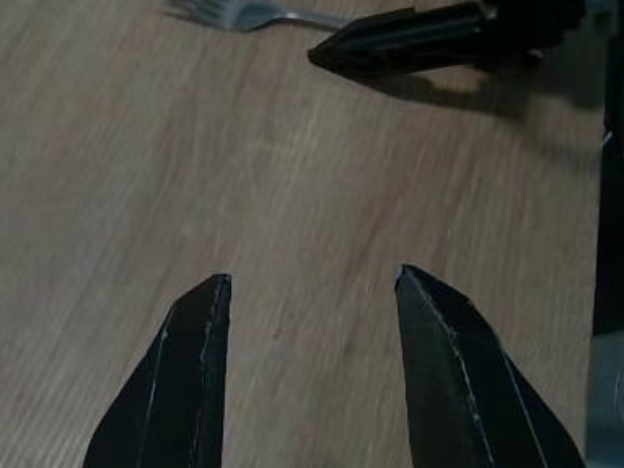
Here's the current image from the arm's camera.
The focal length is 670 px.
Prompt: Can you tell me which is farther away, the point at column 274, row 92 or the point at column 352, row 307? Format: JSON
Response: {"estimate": "point at column 274, row 92"}

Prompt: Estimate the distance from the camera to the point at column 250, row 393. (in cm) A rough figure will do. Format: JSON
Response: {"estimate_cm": 22}

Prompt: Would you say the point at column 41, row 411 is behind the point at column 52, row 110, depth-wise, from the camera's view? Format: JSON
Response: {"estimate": false}

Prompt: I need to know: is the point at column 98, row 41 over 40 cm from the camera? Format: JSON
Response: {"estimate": false}

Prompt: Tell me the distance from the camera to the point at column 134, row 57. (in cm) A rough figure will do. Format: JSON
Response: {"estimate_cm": 29}

